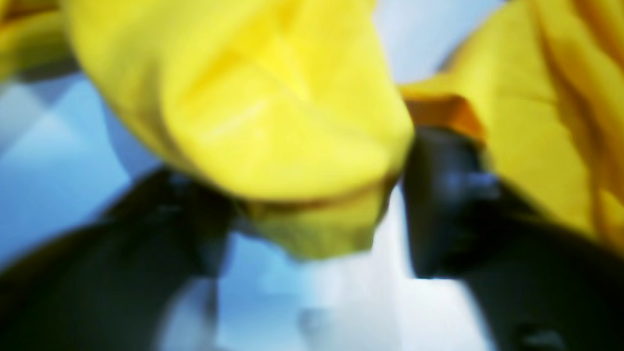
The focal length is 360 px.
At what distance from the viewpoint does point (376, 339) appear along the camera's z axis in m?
0.11

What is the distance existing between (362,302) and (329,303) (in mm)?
11

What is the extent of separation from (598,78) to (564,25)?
0.075 ft

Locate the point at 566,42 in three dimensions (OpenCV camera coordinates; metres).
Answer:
(0.092, -0.048, 0.123)

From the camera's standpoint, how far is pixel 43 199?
10.5 cm

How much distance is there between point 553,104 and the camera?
0.411ft

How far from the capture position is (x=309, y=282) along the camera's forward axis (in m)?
0.11

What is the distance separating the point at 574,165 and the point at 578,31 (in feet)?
0.16

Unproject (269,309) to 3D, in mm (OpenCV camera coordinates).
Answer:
(-13, 42, 111)

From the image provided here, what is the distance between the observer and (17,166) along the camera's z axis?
10.4 centimetres

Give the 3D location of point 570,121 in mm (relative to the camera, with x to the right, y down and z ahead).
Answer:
(95, -20, 126)

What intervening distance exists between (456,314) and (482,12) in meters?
0.11

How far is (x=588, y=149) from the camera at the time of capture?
126 mm

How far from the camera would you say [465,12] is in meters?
0.13

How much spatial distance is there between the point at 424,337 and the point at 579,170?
0.270ft

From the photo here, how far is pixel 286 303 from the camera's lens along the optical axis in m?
0.11

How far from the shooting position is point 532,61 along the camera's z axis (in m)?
0.12
